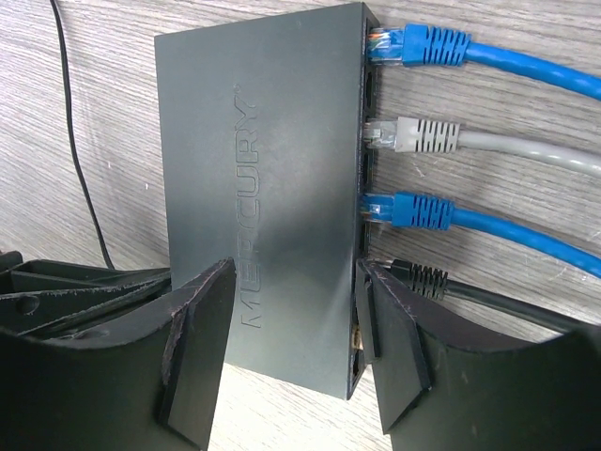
Calculate the distance from point column 572, row 398 to point column 314, row 354.
A: 5.4 inches
B: 3.8 inches
C: 7.6 inches
Answer:
A
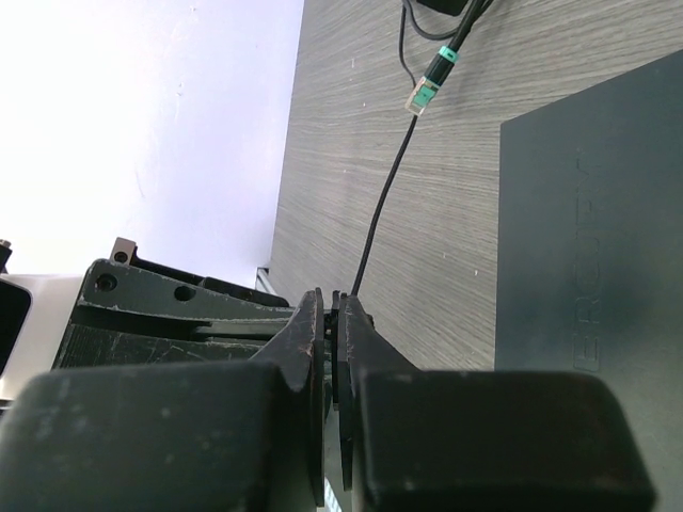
Calculate the distance from point column 106, row 248 to point column 362, row 43.
A: 20.7 inches
B: 37.9 inches
Answer:
A
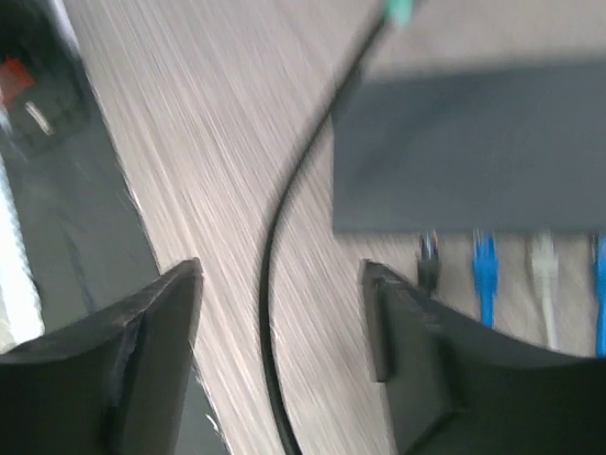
Calculate the distance from point column 324, row 143 to point column 296, row 106.
A: 1.4 inches
B: 2.0 inches
C: 3.0 inches
D: 0.9 inches
Answer:
A
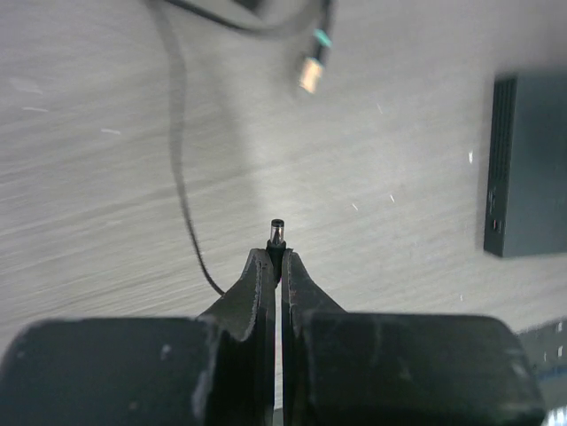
Calculate the distance from point column 469, row 49 to point column 246, row 50.
A: 4.3 inches
B: 7.3 inches
Answer:
B
